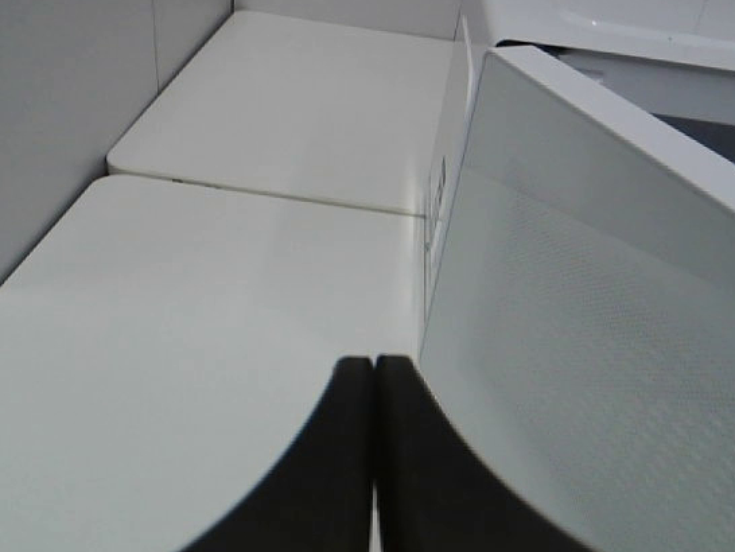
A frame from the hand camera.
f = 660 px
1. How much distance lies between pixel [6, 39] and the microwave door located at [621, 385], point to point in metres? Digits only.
0.485
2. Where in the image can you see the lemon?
no lemon in view
